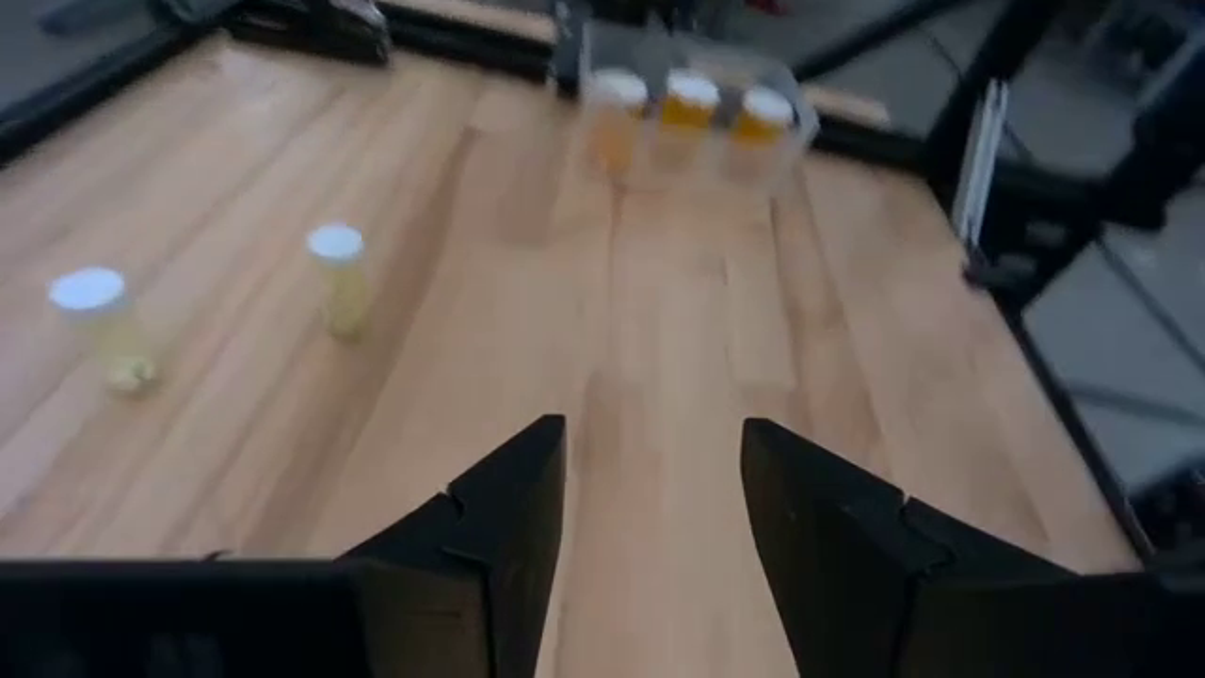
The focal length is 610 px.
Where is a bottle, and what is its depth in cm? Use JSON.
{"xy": [89, 290], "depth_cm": 25.4}
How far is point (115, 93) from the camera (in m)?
0.453
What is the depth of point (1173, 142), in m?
0.618
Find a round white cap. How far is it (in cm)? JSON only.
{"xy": [691, 87], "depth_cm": 51.9}
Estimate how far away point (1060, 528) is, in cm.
36.1
